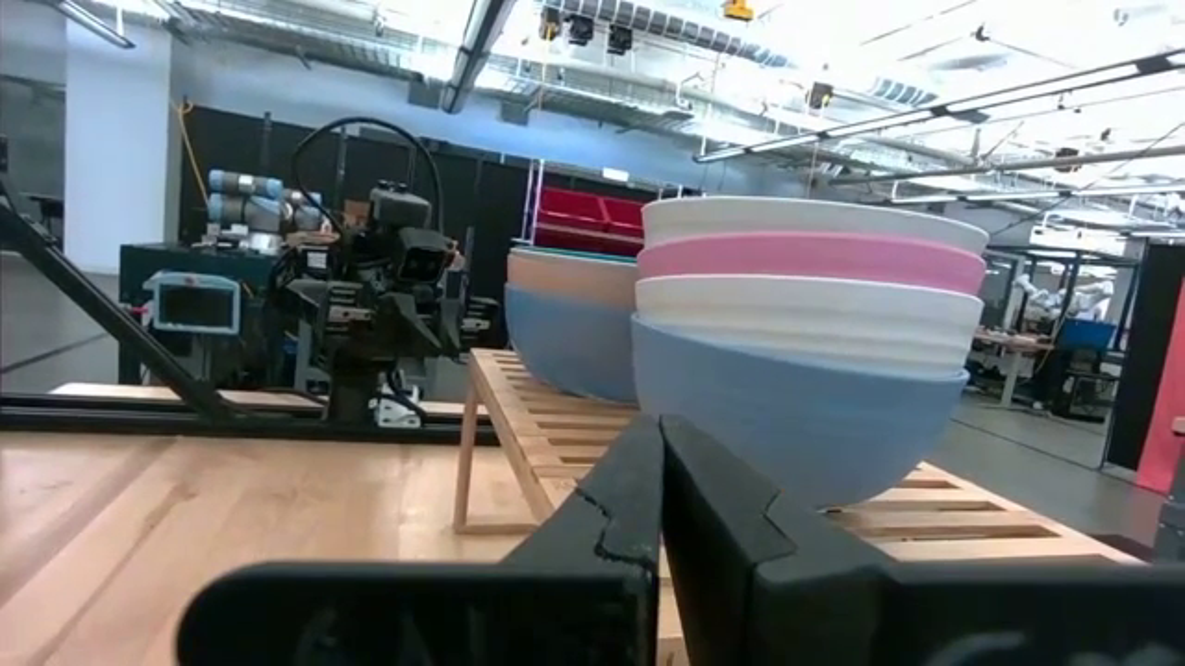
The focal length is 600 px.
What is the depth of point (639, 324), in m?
0.26
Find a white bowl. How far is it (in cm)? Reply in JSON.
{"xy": [874, 326], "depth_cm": 20.5}
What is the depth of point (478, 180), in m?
4.68
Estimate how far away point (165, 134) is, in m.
4.93
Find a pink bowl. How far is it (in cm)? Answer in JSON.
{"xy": [871, 258], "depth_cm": 20.5}
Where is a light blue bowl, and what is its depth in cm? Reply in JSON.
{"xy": [834, 428], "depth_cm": 21.4}
